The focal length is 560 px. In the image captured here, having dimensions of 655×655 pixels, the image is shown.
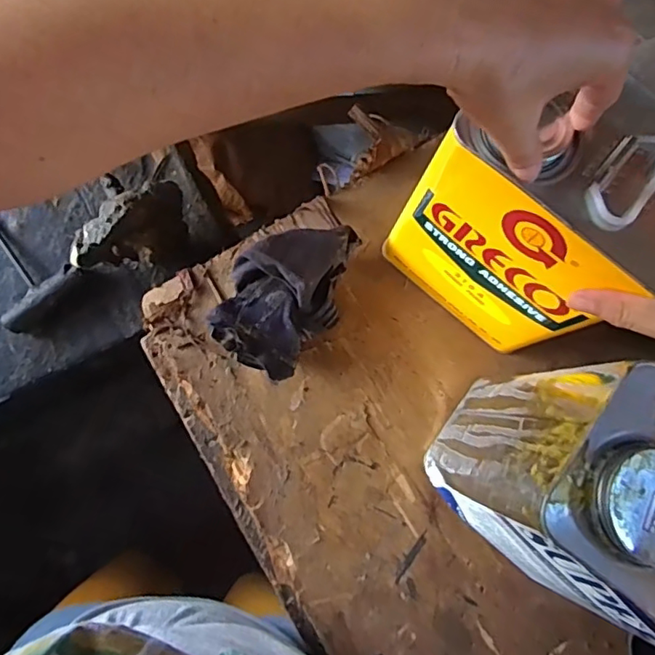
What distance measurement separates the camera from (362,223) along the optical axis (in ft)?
1.747

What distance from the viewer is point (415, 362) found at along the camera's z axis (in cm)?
51.6

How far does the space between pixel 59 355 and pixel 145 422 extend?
0.715m

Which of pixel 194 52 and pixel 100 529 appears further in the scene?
pixel 100 529

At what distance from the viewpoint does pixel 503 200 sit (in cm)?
32.6

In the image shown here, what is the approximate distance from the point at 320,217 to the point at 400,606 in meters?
0.339

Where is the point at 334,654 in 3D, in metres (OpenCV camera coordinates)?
(0.005, 0.257, 0.467)

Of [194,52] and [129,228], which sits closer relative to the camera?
[194,52]

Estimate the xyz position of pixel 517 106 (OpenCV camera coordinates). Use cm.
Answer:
(8.0, -9.4, 22.9)

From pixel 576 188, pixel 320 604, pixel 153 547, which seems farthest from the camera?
pixel 153 547

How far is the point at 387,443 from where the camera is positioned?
500 millimetres

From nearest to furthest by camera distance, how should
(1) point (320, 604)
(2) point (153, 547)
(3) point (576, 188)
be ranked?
(3) point (576, 188) < (1) point (320, 604) < (2) point (153, 547)

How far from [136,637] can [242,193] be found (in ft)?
2.466

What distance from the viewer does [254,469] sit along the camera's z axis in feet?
1.599

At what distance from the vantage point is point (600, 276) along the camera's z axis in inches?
12.58

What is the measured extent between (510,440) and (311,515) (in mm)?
201

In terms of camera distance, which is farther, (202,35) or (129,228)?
(129,228)

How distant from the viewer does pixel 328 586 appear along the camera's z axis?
1.563 feet

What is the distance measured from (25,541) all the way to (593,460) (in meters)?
1.197

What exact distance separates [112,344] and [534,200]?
0.444 meters

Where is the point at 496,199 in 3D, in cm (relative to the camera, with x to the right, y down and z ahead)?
(10.0, -7.7, 32.9)

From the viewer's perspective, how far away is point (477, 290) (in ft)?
1.454

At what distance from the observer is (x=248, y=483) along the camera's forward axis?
48.5 centimetres
